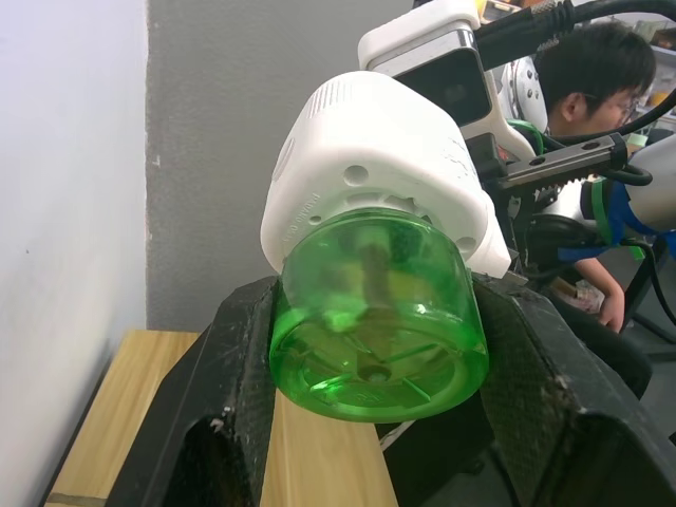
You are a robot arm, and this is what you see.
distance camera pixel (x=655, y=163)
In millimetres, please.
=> 284 millimetres
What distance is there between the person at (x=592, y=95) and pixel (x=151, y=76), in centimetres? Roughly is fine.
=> 86 centimetres
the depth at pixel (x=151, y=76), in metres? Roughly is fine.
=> 0.61 metres
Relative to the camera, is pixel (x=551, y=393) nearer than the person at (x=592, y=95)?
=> Yes
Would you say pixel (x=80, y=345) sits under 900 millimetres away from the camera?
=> Yes
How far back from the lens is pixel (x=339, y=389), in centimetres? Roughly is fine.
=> 9 centimetres
